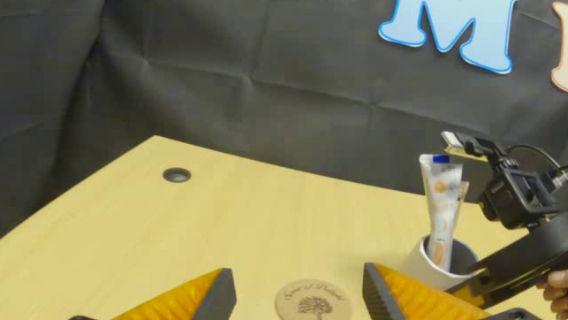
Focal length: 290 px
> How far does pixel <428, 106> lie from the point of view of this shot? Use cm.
~72.3cm
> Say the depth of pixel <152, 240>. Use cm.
~39.5cm
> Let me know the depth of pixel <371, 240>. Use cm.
~50.6cm
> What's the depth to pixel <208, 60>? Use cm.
~77.0cm
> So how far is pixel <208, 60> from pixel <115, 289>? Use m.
~0.714m
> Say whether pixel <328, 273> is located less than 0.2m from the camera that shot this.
no
